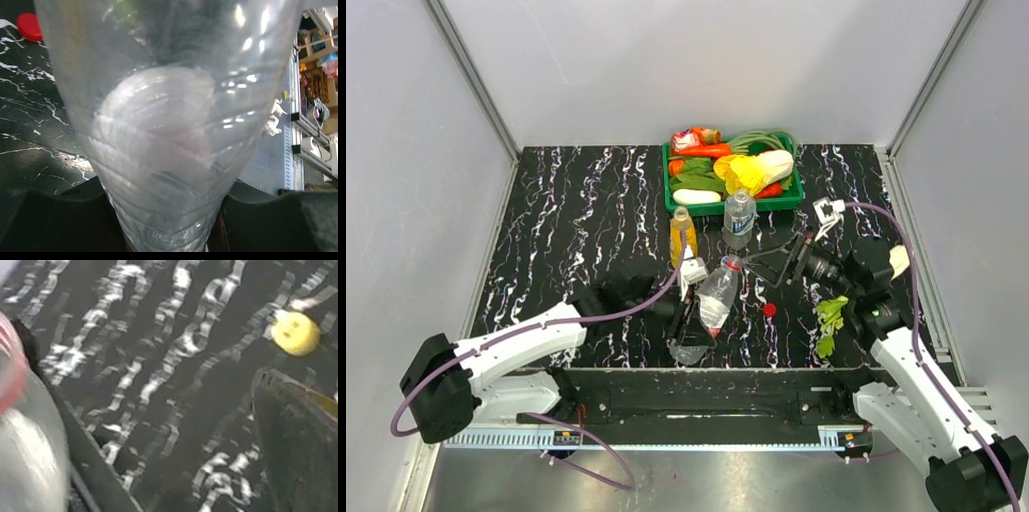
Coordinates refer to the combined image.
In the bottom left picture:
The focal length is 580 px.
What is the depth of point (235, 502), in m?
0.42
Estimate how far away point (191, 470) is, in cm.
45.8
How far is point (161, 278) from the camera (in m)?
0.59
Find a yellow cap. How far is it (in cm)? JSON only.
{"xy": [296, 334], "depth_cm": 43.0}
